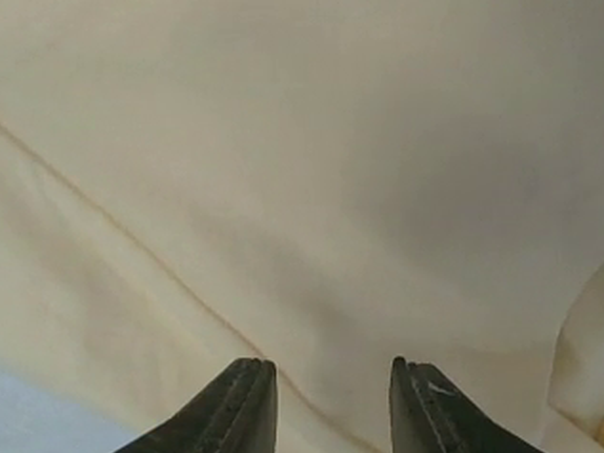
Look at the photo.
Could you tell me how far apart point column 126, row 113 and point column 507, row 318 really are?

11.2 centimetres

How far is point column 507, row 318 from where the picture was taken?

20.0 centimetres

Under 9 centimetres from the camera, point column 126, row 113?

no

